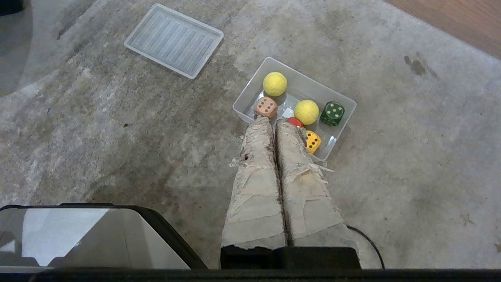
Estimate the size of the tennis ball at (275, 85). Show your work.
Actual size: about 6.4 cm
Edges: (275, 71), (275, 96)
Size in the image = 96 - 71 = 25 px
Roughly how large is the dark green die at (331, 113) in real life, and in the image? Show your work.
Actual size: about 5.9 cm
Edges: (327, 124), (337, 103)
Size in the image = sqrt((337 - 327)^2 + (124 - 103)^2) = 23 px
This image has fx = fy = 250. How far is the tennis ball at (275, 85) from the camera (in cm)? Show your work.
Distance = focal length * actual size / size in the image = 250 * 6.4 / 25 = 64.0 cm
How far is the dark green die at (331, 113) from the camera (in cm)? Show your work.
Distance = focal length * actual size / size in the image = 250 * 5.9 / 23 = 64.1 cm
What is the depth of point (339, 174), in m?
0.640
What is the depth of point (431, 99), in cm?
68.2
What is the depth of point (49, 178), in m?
0.677
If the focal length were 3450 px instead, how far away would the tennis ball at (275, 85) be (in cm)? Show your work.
Distance = focal length * actual size / size in the image = 3450 * 6.4 / 25 = 883.2 cm
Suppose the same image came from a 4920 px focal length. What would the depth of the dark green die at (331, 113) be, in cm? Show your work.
Distance = focal length * actual size / size in the image = 4920 * 5.9 / 23 = 1262.1 cm
